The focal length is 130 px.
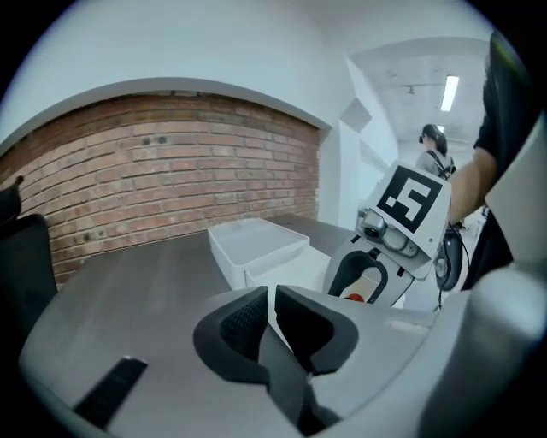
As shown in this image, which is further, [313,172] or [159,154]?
[313,172]

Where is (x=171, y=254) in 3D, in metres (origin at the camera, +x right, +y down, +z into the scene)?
(-0.374, 0.124, 0.400)

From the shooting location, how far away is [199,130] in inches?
19.73

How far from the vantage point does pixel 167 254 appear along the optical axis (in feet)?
1.303

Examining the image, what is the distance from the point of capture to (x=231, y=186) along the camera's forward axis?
0.665m

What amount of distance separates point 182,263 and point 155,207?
334 millimetres

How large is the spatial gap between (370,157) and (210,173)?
7.489 ft

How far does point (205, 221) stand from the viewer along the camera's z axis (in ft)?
2.044

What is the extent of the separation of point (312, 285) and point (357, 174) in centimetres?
124.4

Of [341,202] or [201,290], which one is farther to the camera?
[341,202]

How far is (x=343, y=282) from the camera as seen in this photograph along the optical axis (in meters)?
0.169

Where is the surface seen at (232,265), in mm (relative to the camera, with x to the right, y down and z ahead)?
(-72, 80, 218)

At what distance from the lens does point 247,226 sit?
45.5 centimetres

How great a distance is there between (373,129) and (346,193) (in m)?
1.461

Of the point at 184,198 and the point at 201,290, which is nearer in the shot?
the point at 201,290

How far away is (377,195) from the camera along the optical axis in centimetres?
12.7

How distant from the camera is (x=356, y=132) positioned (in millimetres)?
973

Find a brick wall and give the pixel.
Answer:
(154, 162)
